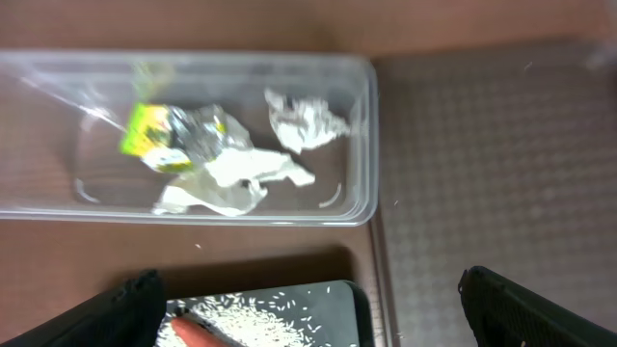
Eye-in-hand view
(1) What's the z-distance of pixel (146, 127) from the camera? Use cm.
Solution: 33.3cm
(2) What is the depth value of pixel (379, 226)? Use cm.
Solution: 32.6cm
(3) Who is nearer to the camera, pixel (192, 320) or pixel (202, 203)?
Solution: pixel (202, 203)
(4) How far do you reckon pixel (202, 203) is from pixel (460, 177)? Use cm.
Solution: 26.0cm
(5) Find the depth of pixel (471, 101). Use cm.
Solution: 34.3cm
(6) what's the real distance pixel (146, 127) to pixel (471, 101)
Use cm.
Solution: 35.5cm
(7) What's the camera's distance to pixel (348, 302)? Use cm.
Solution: 31.6cm
